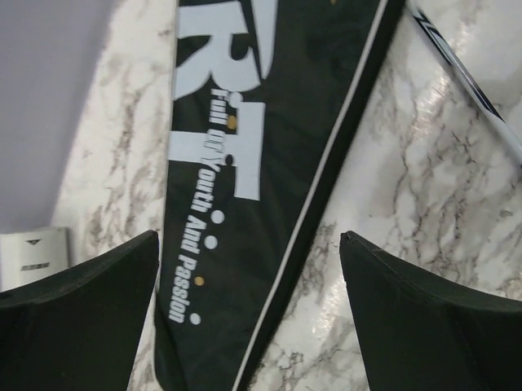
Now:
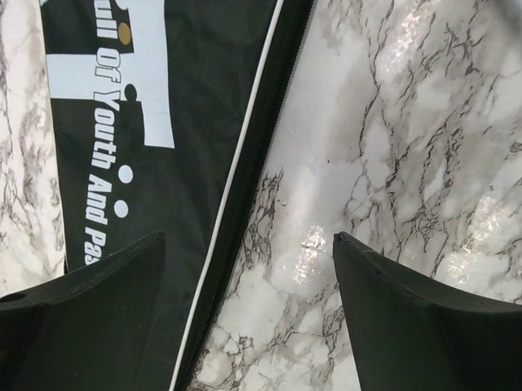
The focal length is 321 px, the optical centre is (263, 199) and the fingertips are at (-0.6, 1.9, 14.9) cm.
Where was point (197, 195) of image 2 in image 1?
[272, 235]
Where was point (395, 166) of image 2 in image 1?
[419, 222]
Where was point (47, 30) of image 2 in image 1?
[175, 115]
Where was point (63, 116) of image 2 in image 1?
[175, 173]
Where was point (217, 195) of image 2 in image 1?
[287, 236]
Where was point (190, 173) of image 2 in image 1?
[269, 218]
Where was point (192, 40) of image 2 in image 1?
[281, 130]
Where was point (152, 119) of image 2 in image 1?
[245, 179]
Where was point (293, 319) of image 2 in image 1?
[337, 338]
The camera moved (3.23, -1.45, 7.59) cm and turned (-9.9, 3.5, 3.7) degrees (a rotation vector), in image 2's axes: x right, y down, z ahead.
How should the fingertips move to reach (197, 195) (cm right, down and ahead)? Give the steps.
Same point in image 1: (272, 235)
Lens distortion: small
With the camera's turn undone = (272, 235) rotated by (9.9, -3.5, -3.7) degrees = (253, 179)
Shift in x = 253 - 197 = 56 px
Pixels from centre = 253 - 263 = -10 px
Depth = (focal length * move right - pixels from centre * move ahead) / shift = (321 * 3.23 - (-10) * 7.59) / 56 = (1036.83 - (-75.9)) / 56 = 1112.73 / 56 = 19.9 cm
Right of the camera = (x - centre x) * depth / focal length = (197 - 263) * 19.9 / 321 = -4.1 cm
Down from the camera = (y - centre y) * depth / focal length = (195 - 199) * 19.9 / 321 = -0.2 cm
From the fingertips = (right, down, depth) - fingertips = (-4.1, -0.2, 19.9) - (-0.6, 1.9, 14.9) = (-3.5, -2.1, 5.0) cm
Between the fingers? no
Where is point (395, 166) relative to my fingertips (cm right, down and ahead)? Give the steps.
Same point in image 1: (419, 222)
Lens distortion: small
With the camera's turn undone = (419, 222) rotated by (9.9, -3.5, -3.7) degrees = (395, 157)
Shift in y = 157 - 166 = -9 px, too small to triangulate
Depth by eye: about 16.8 cm
Right of the camera = (x - centre x) * depth / focal length = (395 - 263) * 16.8 / 321 = 6.9 cm
Down from the camera = (y - centre y) * depth / focal length = (166 - 199) * 16.8 / 321 = -1.7 cm
From the fingertips = (right, down, depth) - fingertips = (6.9, -1.7, 16.8) - (-0.6, 1.9, 14.9) = (7.5, -3.6, 1.9) cm
Between the fingers? no
